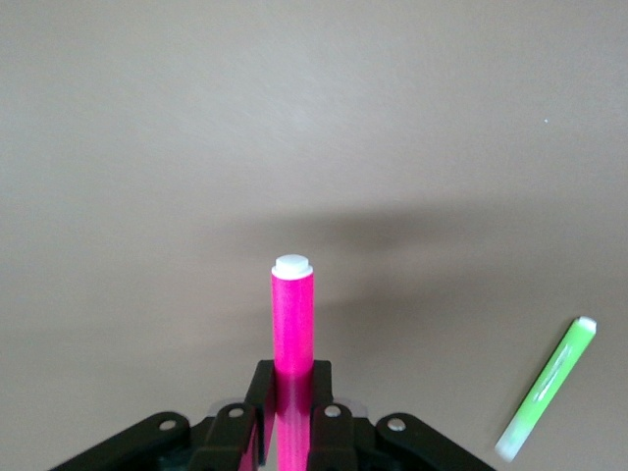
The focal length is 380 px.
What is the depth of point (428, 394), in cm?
31.2
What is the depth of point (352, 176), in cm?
27.6
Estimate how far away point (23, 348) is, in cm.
31.7
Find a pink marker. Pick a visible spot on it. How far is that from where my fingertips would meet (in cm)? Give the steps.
Where the fingertips would meet: at (293, 383), depth: about 16.4 cm
Pink marker: at (292, 325), depth: about 13.3 cm
Ahead = object depth - fingertip depth = 13.3 - 16.4 = -3.1 cm
Right of the fingertips: about 0.2 cm
Down from the fingertips: about -3.2 cm
Distance = sqrt(ahead^2 + right^2 + down^2) = sqrt((-3.1)^2 + 0.2^2 + (-3.2)^2) = 4.5 cm
